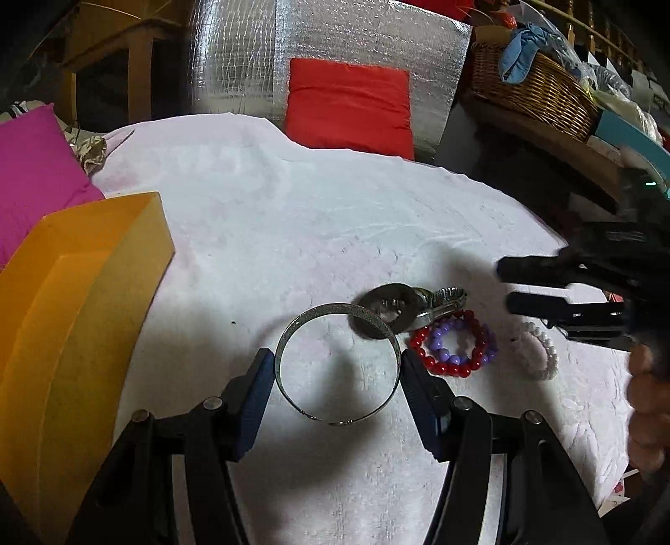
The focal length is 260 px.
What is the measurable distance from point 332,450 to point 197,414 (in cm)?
8.3

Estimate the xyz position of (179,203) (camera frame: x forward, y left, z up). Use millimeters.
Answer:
(275, 200, 109)

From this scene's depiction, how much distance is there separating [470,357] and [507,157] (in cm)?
107.6

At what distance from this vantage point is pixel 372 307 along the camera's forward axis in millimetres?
186

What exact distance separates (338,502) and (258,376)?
82mm

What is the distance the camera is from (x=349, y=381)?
0.150m

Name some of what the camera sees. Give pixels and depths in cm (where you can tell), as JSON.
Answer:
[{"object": "purple bead bracelet", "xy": [454, 357]}, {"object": "pale pink cloth", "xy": [335, 201], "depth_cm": 30.8}, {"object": "silver bangle", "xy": [331, 309]}, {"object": "red cushion", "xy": [348, 109], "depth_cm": 61.4}, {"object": "pink sheet", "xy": [34, 168]}, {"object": "wicker basket", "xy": [532, 92]}]

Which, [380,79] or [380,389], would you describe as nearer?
[380,389]

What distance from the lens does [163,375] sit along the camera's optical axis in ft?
0.429

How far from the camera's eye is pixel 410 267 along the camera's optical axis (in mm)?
231

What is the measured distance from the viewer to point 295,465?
11.0 cm

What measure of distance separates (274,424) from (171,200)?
31.4cm

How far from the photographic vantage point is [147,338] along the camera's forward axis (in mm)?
145

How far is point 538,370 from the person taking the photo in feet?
0.542

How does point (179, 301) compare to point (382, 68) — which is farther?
point (382, 68)

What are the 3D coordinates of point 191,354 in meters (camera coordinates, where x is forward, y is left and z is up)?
(0.146, 0.093, -0.043)

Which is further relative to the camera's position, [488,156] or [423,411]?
[488,156]

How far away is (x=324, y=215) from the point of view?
10.92 inches
